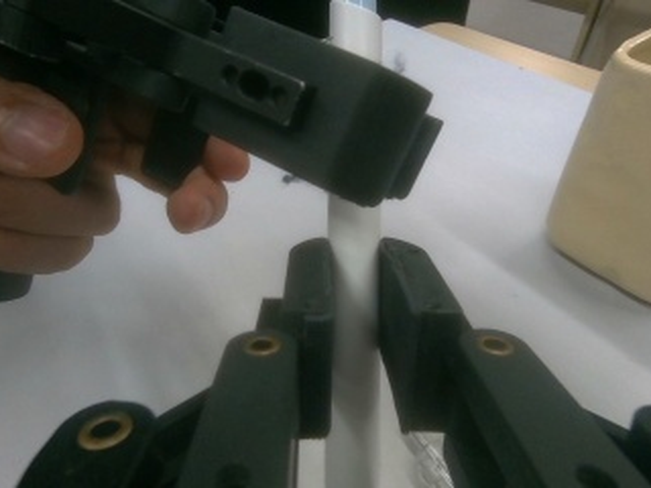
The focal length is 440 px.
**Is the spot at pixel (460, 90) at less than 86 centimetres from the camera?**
Yes.

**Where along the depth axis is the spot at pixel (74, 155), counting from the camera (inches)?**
Approximately 4.6 inches.

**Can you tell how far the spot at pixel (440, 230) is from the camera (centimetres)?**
28.0 centimetres.

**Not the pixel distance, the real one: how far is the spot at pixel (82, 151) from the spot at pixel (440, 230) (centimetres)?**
That's roughly 21.2 centimetres.

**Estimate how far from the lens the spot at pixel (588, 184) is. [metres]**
The spot at pixel (588, 184) sits about 0.221 metres away.

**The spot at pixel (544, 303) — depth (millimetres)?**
Looks like 236 millimetres.

